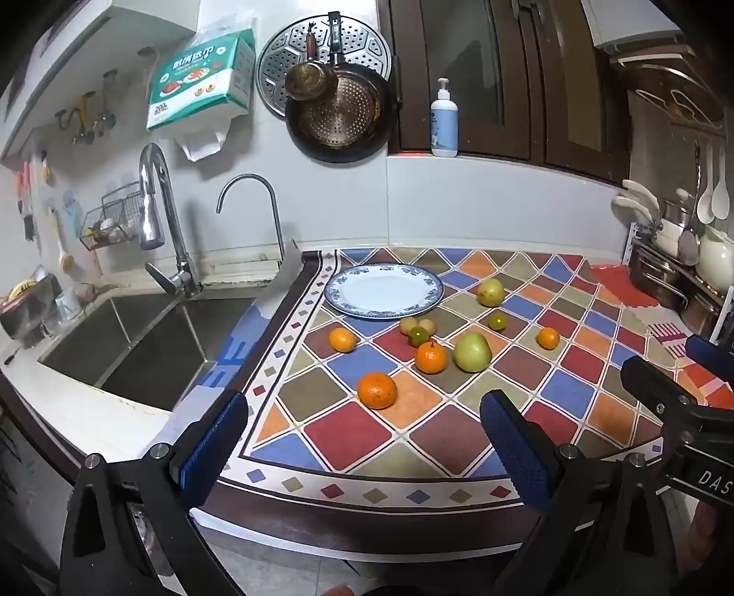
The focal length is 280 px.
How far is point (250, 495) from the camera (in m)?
0.204
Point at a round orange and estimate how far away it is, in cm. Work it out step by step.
Pixel: (375, 388)
Edge pixels: (357, 390), (397, 390)
Apparent size = 397 - 357 = 40 px
True size: about 4.3 cm
Depth = focal length * true size / apparent size = 280 * 4.3 / 40 = 30.1 cm
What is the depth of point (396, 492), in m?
0.210
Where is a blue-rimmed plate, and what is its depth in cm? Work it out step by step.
Pixel: (375, 290)
Edge pixels: (325, 291), (442, 291)
Apparent size = 442 - 325 = 117 px
True size: about 21.5 cm
Depth = focal length * true size / apparent size = 280 * 21.5 / 117 = 51.5 cm
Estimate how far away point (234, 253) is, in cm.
66.4
